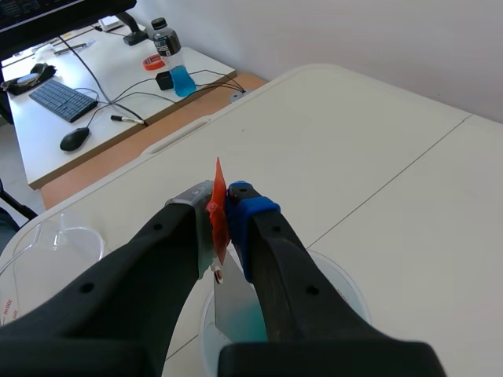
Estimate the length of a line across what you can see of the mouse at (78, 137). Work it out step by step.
Physical size ≈ 9.5 cm
Edges: (61, 149), (89, 130)
Size in the image = sqrt((89 - 61)^2 + (149 - 130)^2) = 34 px
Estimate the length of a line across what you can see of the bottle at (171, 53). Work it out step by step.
Physical size ≈ 22.3 cm
Edges: (157, 19), (188, 94)
Size in the image = sqrt((188 - 157)^2 + (94 - 19)^2) = 81 px
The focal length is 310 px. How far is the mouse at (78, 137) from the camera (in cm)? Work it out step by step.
Distance from the camera = focal length * physical size / size in the image = 310 * 9.5 / 34 = 86.6 cm
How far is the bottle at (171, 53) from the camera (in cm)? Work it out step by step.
Distance from the camera = focal length * physical size / size in the image = 310 * 22.3 / 81 = 85.3 cm
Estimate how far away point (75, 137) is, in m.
0.889
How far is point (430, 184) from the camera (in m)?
0.319
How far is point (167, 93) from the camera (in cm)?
99.9
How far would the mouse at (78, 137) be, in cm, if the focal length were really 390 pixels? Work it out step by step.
Distance from the camera = focal length * physical size / size in the image = 390 * 9.5 / 34 = 109.0 cm
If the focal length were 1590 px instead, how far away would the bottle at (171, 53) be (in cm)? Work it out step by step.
Distance from the camera = focal length * physical size / size in the image = 1590 * 22.3 / 81 = 437.7 cm
